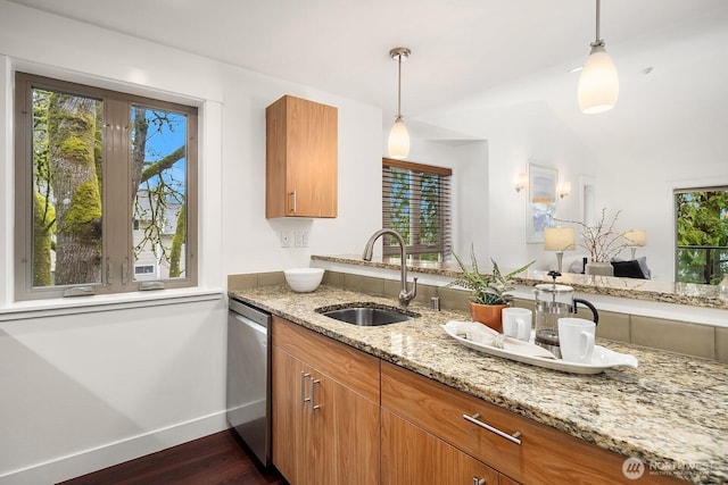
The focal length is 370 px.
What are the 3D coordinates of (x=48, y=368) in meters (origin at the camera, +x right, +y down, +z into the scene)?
(-1.59, 0.63, 1.84)

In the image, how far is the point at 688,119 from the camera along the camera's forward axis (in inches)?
206

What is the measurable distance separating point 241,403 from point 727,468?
2128 millimetres

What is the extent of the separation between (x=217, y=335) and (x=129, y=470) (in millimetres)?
802

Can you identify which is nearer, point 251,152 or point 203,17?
point 203,17

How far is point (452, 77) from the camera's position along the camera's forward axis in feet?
8.79

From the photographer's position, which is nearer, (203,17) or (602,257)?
(203,17)

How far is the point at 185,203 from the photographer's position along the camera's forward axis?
2389 millimetres

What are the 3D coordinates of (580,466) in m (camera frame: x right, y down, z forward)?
(0.42, 0.44, 0.72)

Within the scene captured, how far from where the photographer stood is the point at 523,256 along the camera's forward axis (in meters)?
4.85

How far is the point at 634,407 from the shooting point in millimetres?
768

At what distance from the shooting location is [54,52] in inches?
72.2

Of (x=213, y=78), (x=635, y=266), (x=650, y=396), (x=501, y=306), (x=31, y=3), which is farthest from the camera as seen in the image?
(x=635, y=266)

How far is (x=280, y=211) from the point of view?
2414 millimetres

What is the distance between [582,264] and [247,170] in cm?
502

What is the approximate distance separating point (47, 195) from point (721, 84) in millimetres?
7122

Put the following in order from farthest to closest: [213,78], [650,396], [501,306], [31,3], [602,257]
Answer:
1. [602,257]
2. [213,78]
3. [31,3]
4. [501,306]
5. [650,396]

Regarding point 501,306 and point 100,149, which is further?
point 100,149

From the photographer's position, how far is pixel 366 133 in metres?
3.18

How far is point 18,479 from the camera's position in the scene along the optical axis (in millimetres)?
1756

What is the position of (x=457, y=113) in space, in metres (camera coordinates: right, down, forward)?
(1.02, -1.40, 3.97)

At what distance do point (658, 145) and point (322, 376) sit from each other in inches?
257

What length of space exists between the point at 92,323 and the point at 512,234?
4.35 metres
